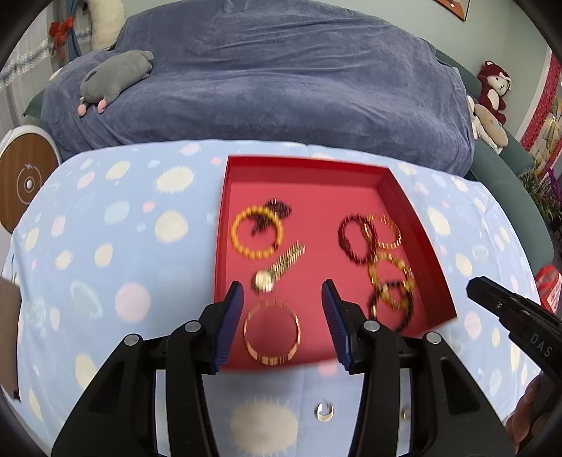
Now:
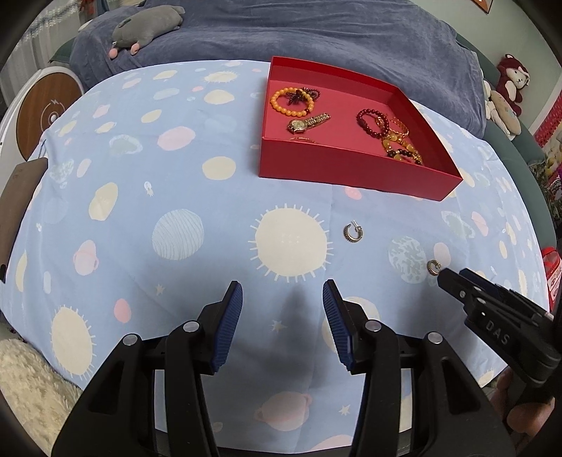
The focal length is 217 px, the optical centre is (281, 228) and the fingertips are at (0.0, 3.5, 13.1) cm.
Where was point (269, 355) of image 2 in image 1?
out of view
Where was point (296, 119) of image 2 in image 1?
[261, 267]
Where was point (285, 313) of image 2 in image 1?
out of view
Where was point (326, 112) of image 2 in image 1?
[300, 238]
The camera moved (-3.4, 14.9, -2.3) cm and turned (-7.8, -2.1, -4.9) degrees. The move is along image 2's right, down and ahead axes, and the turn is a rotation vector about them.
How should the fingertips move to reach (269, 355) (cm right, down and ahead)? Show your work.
In image 1: out of view, so can't triangulate
Depth by eye ~ 13.3 cm
Right of the camera ~ -0.9 cm
Down from the camera ~ 8.9 cm
Offset = (right, down, depth) - fingertips = (-0.9, 8.9, 13.3) - (0.0, 3.5, 13.1) = (-0.9, 5.4, 0.2) cm
Between the fingers? no
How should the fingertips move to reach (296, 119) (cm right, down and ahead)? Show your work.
In image 1: (261, 267)
Lens distortion: too large to triangulate
Depth by eye ~ 24.8 cm
Right of the camera ~ 1.9 cm
Down from the camera ~ -13.8 cm
Offset = (right, down, depth) - fingertips = (1.9, -13.8, 24.8) - (0.0, 3.5, 13.1) = (1.9, -17.3, 11.7) cm
Between the fingers? no
